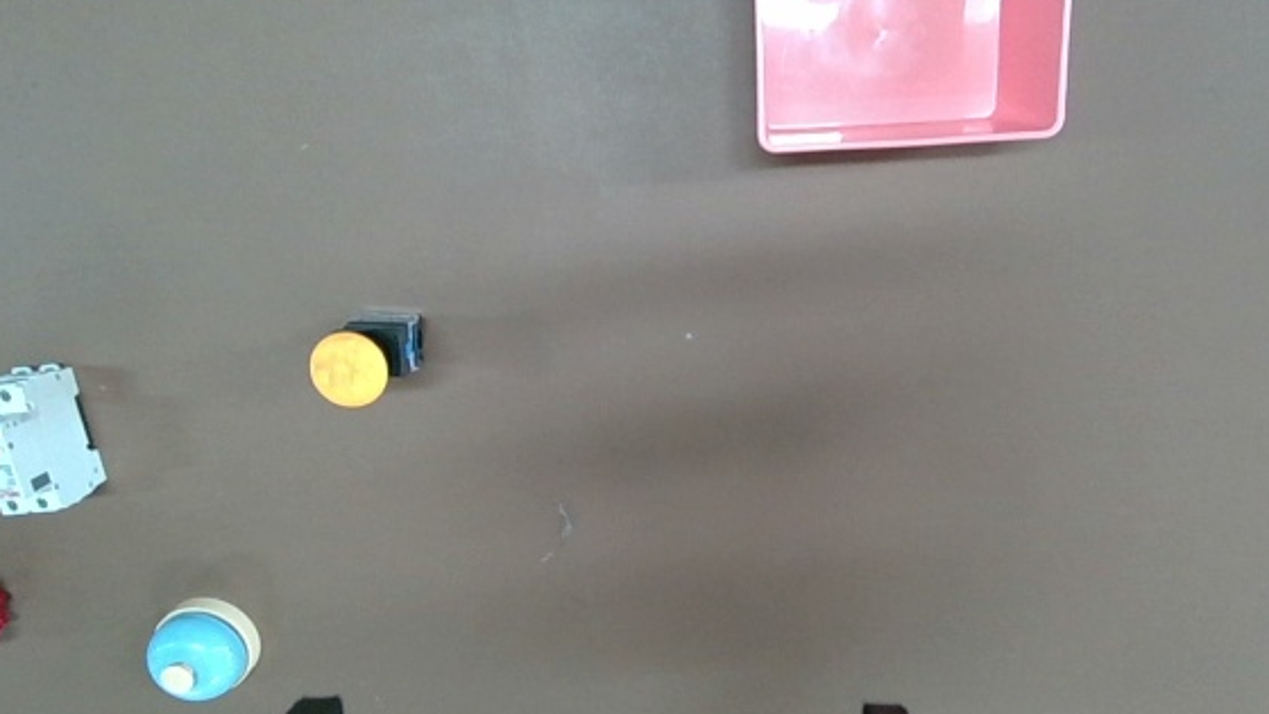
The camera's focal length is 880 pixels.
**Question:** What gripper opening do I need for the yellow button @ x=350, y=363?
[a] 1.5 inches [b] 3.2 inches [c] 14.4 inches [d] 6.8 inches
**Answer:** a

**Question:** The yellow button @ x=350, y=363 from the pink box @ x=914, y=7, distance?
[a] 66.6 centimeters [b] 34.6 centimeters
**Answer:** b

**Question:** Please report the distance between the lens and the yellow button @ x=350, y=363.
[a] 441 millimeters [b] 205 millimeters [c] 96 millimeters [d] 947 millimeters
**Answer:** a

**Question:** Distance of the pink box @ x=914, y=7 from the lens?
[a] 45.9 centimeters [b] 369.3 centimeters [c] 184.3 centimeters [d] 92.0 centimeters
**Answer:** a

